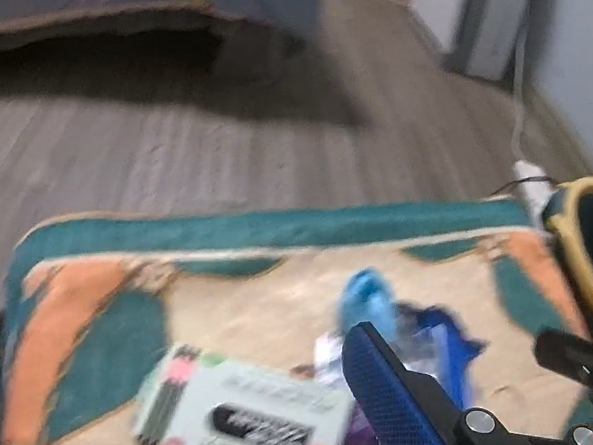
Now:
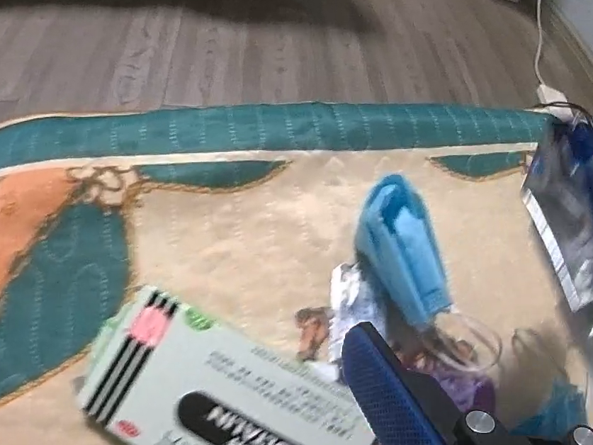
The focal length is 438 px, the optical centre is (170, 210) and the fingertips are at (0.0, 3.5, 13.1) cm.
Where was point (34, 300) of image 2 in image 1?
[95, 360]
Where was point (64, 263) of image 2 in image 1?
[118, 332]
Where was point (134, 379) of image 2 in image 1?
[174, 407]
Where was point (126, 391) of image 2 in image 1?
[169, 417]
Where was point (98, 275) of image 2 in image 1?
[144, 342]
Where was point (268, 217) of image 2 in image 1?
[271, 299]
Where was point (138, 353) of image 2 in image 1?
[176, 389]
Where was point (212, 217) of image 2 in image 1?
[230, 299]
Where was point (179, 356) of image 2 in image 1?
[204, 383]
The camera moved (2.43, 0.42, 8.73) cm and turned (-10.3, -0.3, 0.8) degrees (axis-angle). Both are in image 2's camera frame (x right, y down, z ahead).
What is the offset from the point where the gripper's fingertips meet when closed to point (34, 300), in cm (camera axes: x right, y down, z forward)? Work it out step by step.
Match in image 1: (95, 360)
Lens distortion: small
Without the rotation = (95, 360) rotated by (10.3, 0.3, -0.8) degrees = (102, 277)
Shift in x = 102 - 34 = 68 px
Pixels from centre = 102 - 170 = -68 px
Depth = (focal length * move right - pixels from centre * move ahead) / shift = (438 * 2.43 - (-68) * 8.73) / 68 = (1064.34 - (-593.64)) / 68 = 1657.98 / 68 = 24.4 cm
Right of the camera ~ -8.0 cm
Down from the camera ~ 5.2 cm
Offset = (right, down, depth) - fingertips = (-8.0, 5.2, 24.4) - (0.0, 3.5, 13.1) = (-8.0, 1.7, 11.3) cm
Is that point where the fingertips would close? no
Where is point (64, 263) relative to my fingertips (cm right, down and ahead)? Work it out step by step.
Match in image 1: (118, 332)
Lens distortion: small
Without the rotation = (118, 332) rotated by (10.3, 0.3, -0.8) degrees = (123, 251)
Shift in x = 123 - 64 = 59 px
Pixels from centre = 123 - 170 = -47 px
Depth = (focal length * move right - pixels from centre * move ahead) / shift = (438 * 2.43 - (-47) * 8.73) / 59 = (1064.34 - (-410.31)) / 59 = 1474.65 / 59 = 25.0 cm
Right of the camera ~ -6.2 cm
Down from the camera ~ 3.1 cm
Offset = (right, down, depth) - fingertips = (-6.2, 3.1, 25.0) - (0.0, 3.5, 13.1) = (-6.2, -0.4, 11.9) cm
Is that point where the fingertips would close? no
